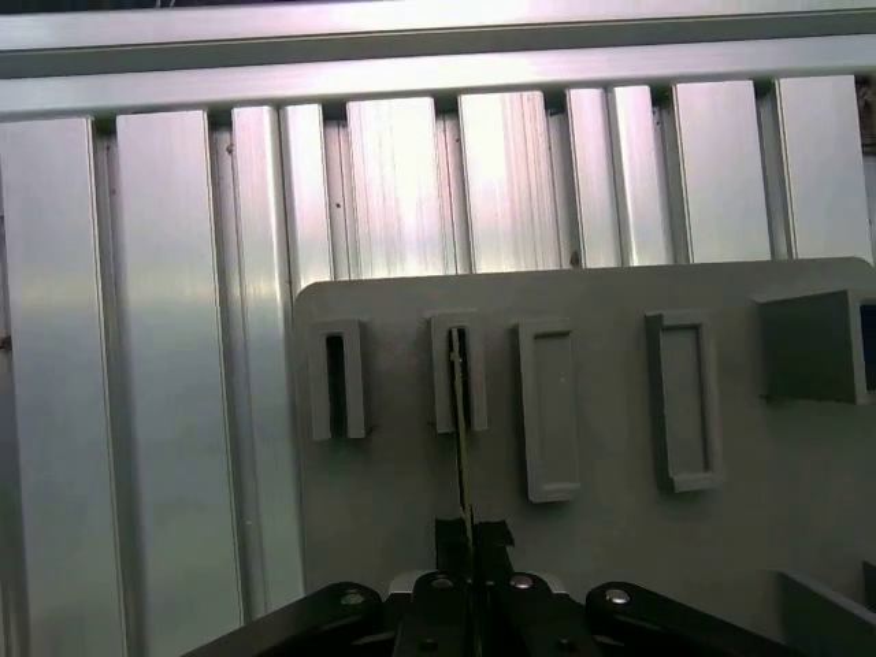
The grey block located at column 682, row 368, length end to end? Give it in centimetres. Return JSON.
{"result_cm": 5.8}
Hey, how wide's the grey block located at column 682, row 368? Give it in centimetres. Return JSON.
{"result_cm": 2.0}
